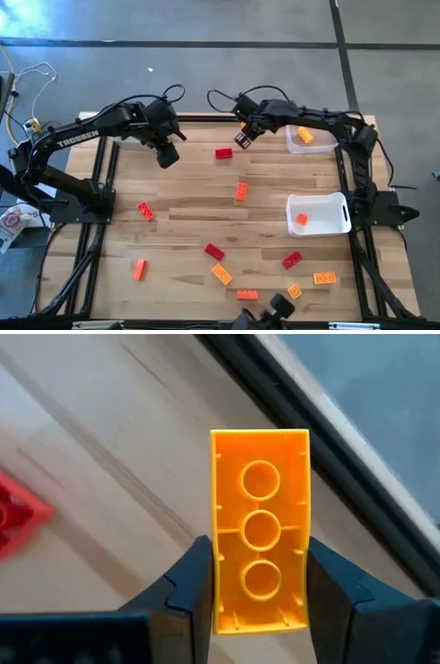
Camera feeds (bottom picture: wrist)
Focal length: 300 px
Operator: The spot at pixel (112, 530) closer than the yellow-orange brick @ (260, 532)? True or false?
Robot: false
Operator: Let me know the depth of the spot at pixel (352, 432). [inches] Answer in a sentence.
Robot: The spot at pixel (352, 432) sits 7.8 inches from the camera.
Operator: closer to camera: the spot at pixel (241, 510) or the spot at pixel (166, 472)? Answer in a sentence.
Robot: Measured from the camera, the closer of the spot at pixel (241, 510) and the spot at pixel (166, 472) is the spot at pixel (241, 510).
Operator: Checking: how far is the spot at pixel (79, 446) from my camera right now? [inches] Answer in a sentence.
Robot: The spot at pixel (79, 446) is at a depth of 6.7 inches.
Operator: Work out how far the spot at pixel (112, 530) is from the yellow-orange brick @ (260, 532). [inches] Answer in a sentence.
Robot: The Euclidean distance from the spot at pixel (112, 530) to the yellow-orange brick @ (260, 532) measures 4.3 inches.
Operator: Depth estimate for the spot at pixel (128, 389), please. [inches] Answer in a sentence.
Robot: The spot at pixel (128, 389) appears at a camera distance of 6.9 inches.
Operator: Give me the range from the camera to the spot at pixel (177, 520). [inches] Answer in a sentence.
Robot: The distance from the camera to the spot at pixel (177, 520) is 7.0 inches.
